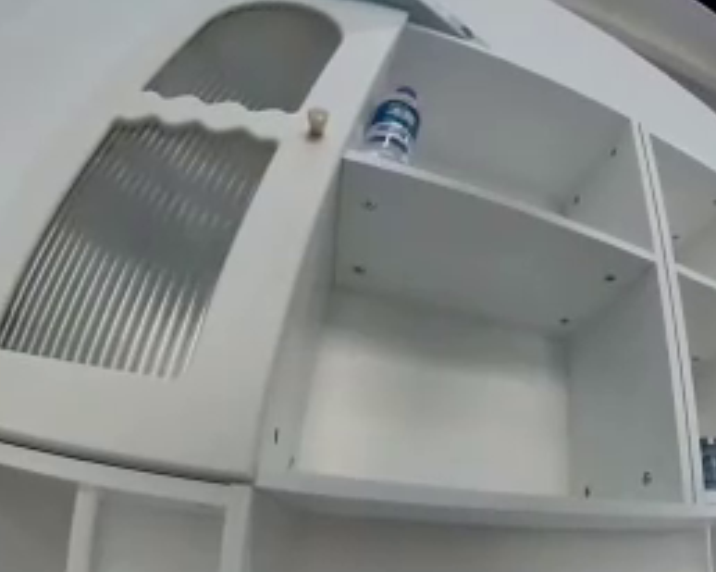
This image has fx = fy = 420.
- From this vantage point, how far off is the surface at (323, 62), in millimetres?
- About 526 millimetres from the camera.
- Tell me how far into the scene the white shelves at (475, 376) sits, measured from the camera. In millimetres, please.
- Around 590 millimetres.
